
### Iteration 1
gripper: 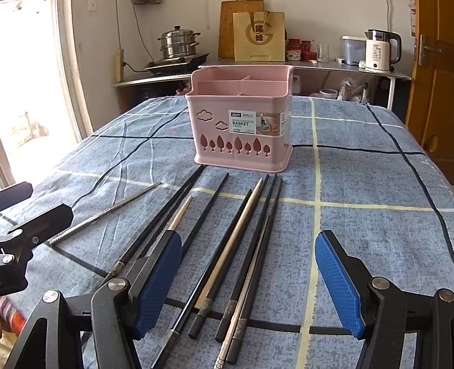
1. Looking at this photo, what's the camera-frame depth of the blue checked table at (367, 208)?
25.3 centimetres

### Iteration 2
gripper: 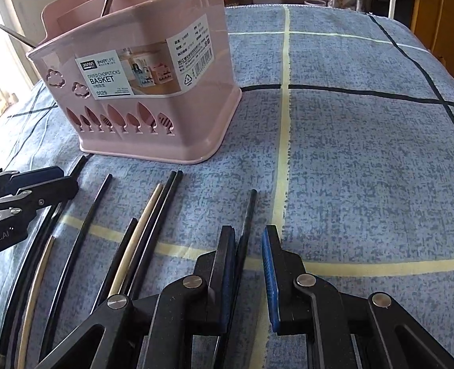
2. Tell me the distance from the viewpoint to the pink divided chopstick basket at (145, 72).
11.8 centimetres

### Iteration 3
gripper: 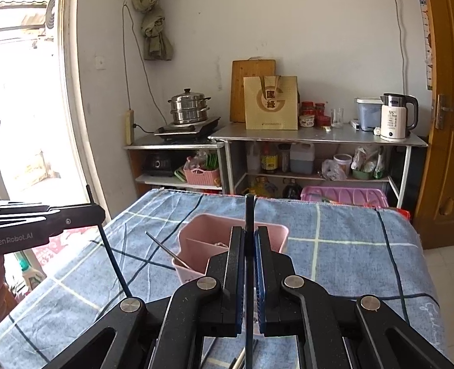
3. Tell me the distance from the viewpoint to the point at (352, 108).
139.3 centimetres

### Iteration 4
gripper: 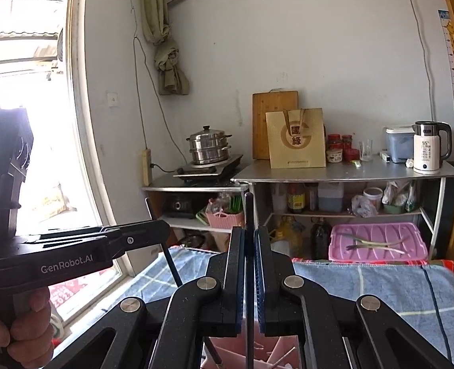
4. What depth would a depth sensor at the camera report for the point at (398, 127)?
114.0 centimetres
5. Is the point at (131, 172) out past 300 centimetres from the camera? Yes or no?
No
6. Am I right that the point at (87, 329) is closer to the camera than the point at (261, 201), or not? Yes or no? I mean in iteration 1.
Yes
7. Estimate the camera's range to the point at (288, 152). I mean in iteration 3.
156.9 centimetres
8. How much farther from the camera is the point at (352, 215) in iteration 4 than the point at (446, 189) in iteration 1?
107.7 centimetres
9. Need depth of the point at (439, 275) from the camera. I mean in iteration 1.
15.8 centimetres
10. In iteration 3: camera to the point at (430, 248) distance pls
115.6 centimetres
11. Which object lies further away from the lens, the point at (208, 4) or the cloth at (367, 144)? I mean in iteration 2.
The cloth at (367, 144)
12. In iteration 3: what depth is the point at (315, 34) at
128.8 centimetres
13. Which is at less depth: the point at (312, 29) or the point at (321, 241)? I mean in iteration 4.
The point at (312, 29)
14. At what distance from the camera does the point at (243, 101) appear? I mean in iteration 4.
159.3 centimetres
